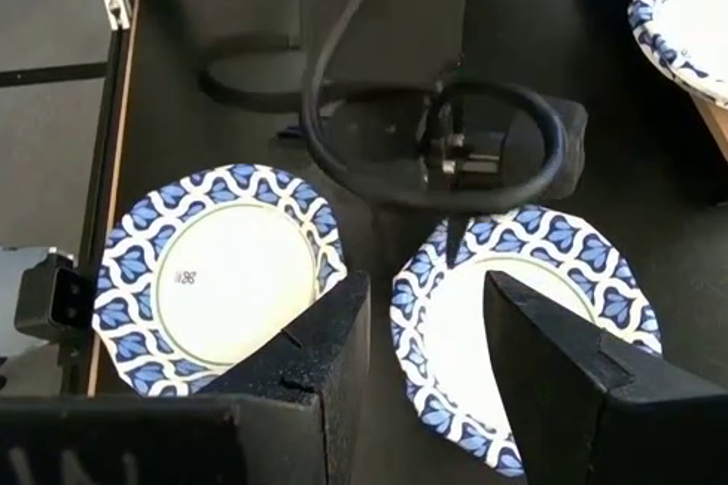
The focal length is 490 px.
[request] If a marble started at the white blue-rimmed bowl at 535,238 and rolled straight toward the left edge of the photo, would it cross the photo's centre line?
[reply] yes
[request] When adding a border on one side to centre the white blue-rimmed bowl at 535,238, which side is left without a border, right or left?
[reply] left
